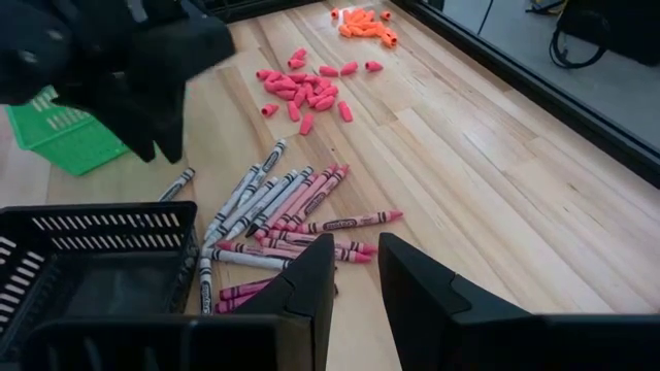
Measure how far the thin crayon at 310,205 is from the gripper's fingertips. Approx. 0.198 m
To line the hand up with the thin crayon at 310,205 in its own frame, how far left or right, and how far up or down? Left: 0.028 m / down: 0.066 m
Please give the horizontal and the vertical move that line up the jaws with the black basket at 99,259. Left: 0.205 m / down: 0.099 m
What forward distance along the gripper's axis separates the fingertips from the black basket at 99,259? Approx. 0.145 m
